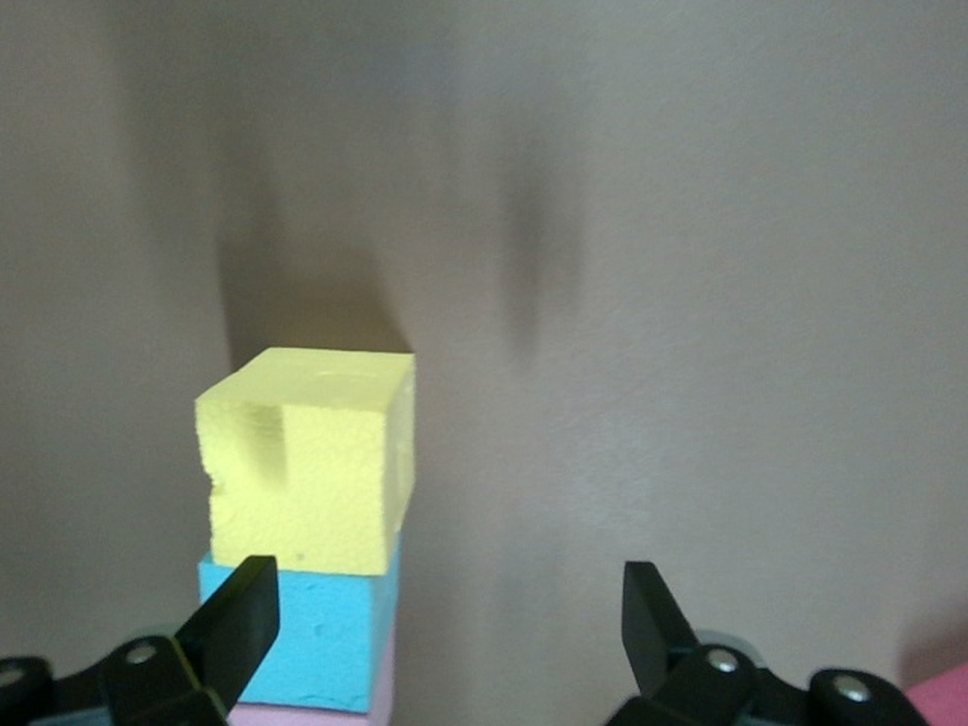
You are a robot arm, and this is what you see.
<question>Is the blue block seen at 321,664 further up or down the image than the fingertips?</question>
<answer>down</answer>
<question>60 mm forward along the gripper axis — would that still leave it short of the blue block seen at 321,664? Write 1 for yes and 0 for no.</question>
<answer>0</answer>
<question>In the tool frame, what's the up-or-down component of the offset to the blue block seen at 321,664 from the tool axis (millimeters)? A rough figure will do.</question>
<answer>40 mm down</answer>
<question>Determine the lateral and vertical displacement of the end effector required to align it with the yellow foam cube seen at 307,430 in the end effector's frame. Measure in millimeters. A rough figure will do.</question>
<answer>43 mm to the left, 43 mm up</answer>
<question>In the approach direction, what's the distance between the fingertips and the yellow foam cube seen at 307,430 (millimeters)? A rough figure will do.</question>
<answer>approximately 13 mm</answer>
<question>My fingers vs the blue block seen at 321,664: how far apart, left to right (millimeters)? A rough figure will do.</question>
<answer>46 mm to the left</answer>
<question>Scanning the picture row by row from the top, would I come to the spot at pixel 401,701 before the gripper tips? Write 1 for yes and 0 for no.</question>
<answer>0</answer>
